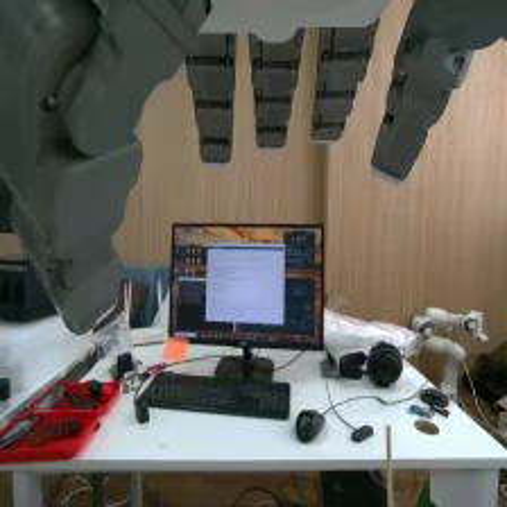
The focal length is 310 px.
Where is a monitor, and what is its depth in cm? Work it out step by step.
Location: (250, 288)
Endpoints: (173, 295), (322, 295)
Apparent size = 322 - 173 = 149 px
Real size ≈ 52.0 cm
Depth = focal length · real size / apparent size = 310 · 52.0 / 149 = 108.2 cm
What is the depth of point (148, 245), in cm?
274.4
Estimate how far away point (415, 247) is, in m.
2.653
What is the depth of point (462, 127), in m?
2.681
